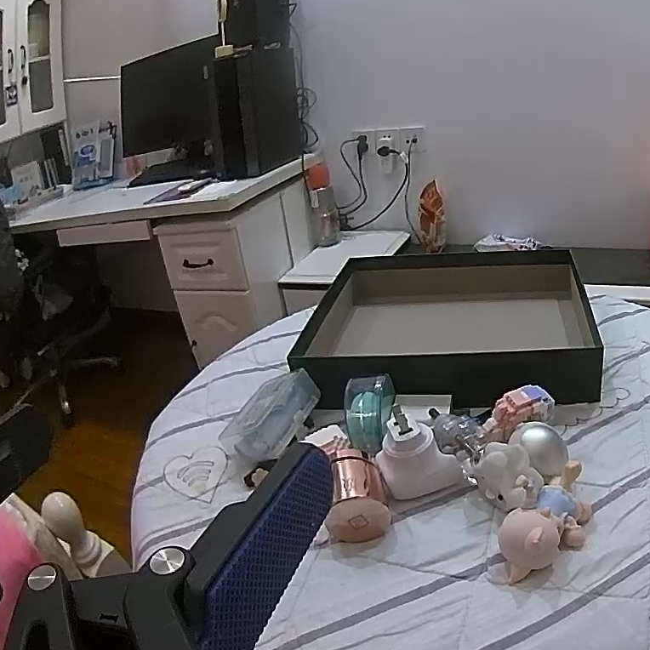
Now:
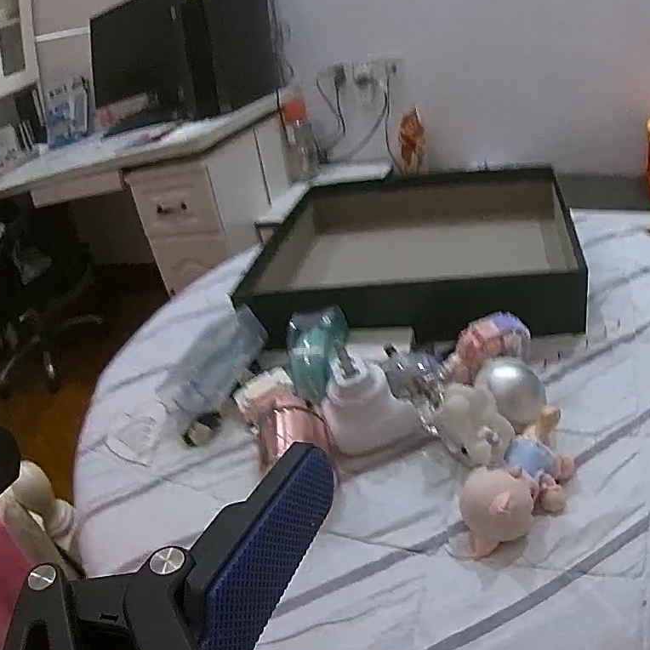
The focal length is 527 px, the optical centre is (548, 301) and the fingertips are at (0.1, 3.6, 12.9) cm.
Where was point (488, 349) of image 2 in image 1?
[520, 414]
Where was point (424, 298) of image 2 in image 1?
[456, 368]
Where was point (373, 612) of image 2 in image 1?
[424, 625]
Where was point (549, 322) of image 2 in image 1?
[568, 392]
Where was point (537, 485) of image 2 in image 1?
[562, 524]
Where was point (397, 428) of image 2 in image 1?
[443, 478]
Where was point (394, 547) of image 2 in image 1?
[441, 574]
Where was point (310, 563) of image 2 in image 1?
[368, 587]
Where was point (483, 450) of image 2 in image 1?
[519, 495]
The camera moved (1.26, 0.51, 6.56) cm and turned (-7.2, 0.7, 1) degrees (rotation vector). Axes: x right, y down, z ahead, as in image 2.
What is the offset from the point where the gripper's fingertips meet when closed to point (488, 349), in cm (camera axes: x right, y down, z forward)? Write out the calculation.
In image 1: (520, 414)
Lens distortion: small
Corrected for the turn = (520, 414) rotated by (7.2, -0.7, -1) degrees = (515, 347)
Parallax in x = 515 - 488 = 27 px
Pixels from centre = 515 - 548 = -33 px
Depth = (focal length × move right - pixels from centre × move ahead) / parallax = (527 × 1.26 - (-33) × 6.56) / 27 = (664.02 - (-216.48)) / 27 = 880.5 / 27 = 32.6 cm
Right of the camera = (x - centre x) × depth / focal length = (488 - 548) × 32.6 / 527 = -3.7 cm
Down from the camera = (y - centre y) × depth / focal length = (349 - 301) × 32.6 / 527 = 3.0 cm
Offset = (right, down, depth) - fingertips = (-3.7, 3.0, 32.6) - (0.1, 3.6, 12.9) = (-3.8, -0.6, 19.7) cm
Between the fingers? no
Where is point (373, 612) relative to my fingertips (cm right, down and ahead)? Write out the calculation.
In image 1: (424, 625)
Lens distortion: too large to triangulate
Estimated depth ≈ 21.2 cm
Right of the camera ≈ -8.5 cm
Down from the camera ≈ 15.0 cm
Offset = (right, down, depth) - fingertips = (-8.5, 15.0, 21.2) - (0.1, 3.6, 12.9) = (-8.6, 11.4, 8.3) cm
Between the fingers? no
